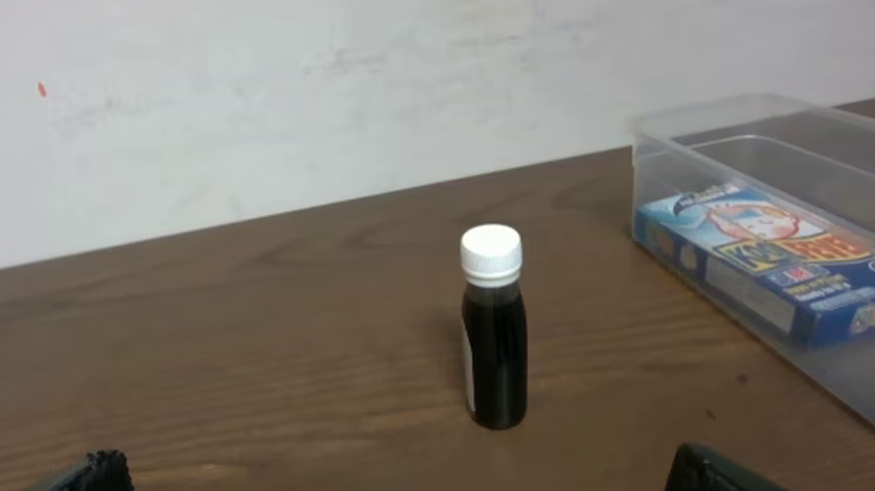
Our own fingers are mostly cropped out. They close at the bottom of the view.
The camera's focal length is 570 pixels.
How far should the hand move laterally to line up with the white cap? Round it.
right 5 cm

right shift needed to reach the blue box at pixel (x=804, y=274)? Yes or no?
yes

Approach-axis distance from fingertips to the blue box, please. Round it.
21 cm

